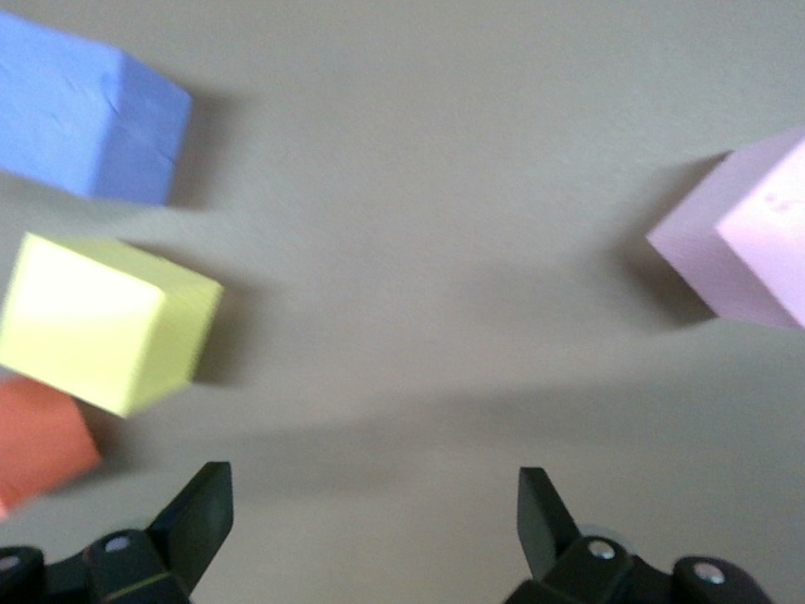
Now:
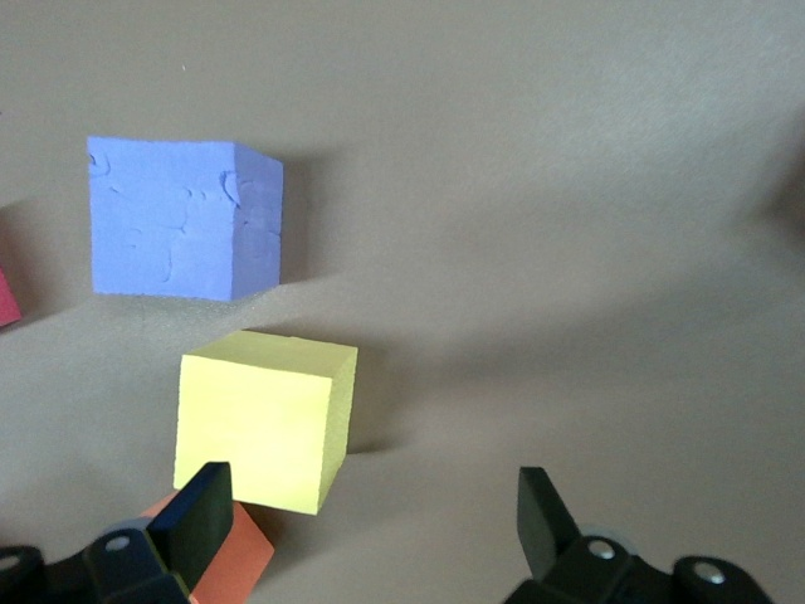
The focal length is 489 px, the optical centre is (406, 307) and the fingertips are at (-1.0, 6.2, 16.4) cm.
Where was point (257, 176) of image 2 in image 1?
[151, 95]
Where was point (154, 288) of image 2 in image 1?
[14, 163]
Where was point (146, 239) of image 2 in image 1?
[18, 116]
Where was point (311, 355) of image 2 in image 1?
[163, 272]
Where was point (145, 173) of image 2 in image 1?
[31, 55]
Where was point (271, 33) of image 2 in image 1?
out of view
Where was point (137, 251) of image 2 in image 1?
[7, 124]
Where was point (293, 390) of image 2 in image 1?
[124, 292]
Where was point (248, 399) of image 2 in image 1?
[78, 288]
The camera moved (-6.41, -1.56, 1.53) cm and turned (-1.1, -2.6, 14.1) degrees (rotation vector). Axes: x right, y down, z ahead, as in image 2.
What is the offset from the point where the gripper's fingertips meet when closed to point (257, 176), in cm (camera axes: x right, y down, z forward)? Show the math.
In image 1: (151, 95)
Lens distortion: small
With the camera's turn undone = (151, 95) rotated by (1.1, 2.6, -14.1) degrees = (133, 154)
Shift in x = 133 − 257 = -124 px
Pixels from centre = 133 − 406 = -273 px
Depth = (focal length × move right − pixels from centre × move ahead) / shift = (489 × (-6.41) − (-273) × 1.53) / (-124) = (-3134.49 − (-417.69)) / (-124) = -2716.8 / (-124) = 21.9 cm
Right of the camera = (x − centre x) × depth / focal length = (257 − 406) × 21.9 / 489 = -6.7 cm
Down from the camera = (y − centre y) × depth / focal length = (176 − 307) × 21.9 / 489 = -5.9 cm
From the fingertips = (right, down, depth) − fingertips = (-6.7, -5.9, 21.9) − (-1.0, 6.2, 16.4) = (-5.7, -12.1, 5.5) cm
Between the fingers? no
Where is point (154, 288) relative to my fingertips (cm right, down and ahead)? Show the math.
In image 1: (14, 163)
Lens distortion: small
With the camera's turn undone = (14, 163) rotated by (1.1, 2.6, -14.1) degrees = (24, 252)
Shift in x = 24 − 154 = -130 px
Pixels from centre = 24 − 406 = -382 px
Depth = (focal length × move right − pixels from centre × move ahead) / shift = (489 × (-6.41) − (-382) × 1.53) / (-130) = (-3134.49 − (-584.46)) / (-130) = -2550.03 / (-130) = 19.6 cm
Right of the camera = (x − centre x) × depth / focal length = (154 − 406) × 19.6 / 489 = -10.1 cm
Down from the camera = (y − centre y) × depth / focal length = (288 − 307) × 19.6 / 489 = -0.8 cm
From the fingertips = (right, down, depth) − fingertips = (-10.1, -0.8, 19.6) − (-1.0, 6.2, 16.4) = (-9.1, -7.0, 3.2) cm
Between the fingers? no
